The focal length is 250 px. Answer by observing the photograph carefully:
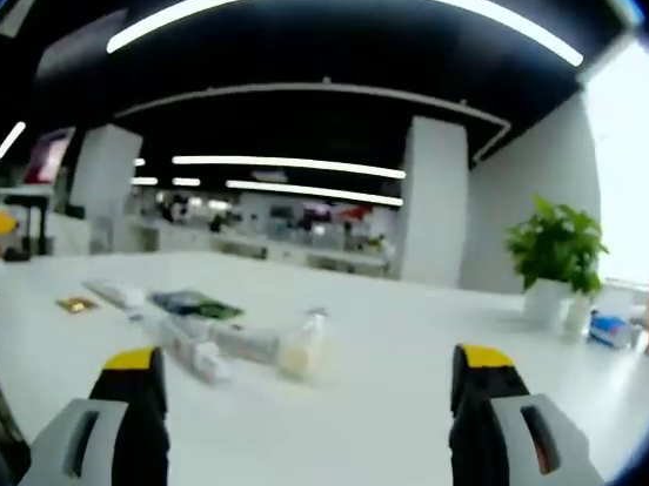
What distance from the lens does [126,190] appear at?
3.650 meters

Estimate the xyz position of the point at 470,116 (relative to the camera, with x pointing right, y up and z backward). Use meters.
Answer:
(1.904, 1.604, -2.513)

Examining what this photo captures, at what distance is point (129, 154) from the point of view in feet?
11.852

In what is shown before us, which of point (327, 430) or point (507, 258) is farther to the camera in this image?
point (507, 258)

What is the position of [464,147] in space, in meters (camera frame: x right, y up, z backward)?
(1.798, 1.203, -2.651)

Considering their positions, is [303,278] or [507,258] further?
[507,258]

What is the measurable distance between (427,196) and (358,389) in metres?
2.856

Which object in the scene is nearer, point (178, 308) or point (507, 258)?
point (178, 308)

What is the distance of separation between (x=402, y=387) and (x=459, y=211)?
9.566 ft

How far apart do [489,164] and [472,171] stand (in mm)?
687

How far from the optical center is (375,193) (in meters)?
5.112

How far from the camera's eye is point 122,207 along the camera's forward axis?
3478mm

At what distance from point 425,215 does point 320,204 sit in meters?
2.899

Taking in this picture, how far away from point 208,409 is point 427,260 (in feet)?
9.421

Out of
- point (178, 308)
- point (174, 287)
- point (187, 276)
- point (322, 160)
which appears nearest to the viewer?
point (178, 308)

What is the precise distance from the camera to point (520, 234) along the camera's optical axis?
1.969ft

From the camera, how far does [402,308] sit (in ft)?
2.035

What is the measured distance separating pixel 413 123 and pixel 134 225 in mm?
4102

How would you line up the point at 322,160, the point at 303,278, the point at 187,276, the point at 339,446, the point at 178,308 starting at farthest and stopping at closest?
the point at 322,160 → the point at 303,278 → the point at 187,276 → the point at 178,308 → the point at 339,446

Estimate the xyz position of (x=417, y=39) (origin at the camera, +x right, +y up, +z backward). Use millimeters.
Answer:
(898, 1867, -1611)

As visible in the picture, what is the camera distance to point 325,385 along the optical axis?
0.229 meters

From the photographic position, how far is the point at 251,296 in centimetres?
53.0

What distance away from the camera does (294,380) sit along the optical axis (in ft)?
0.750
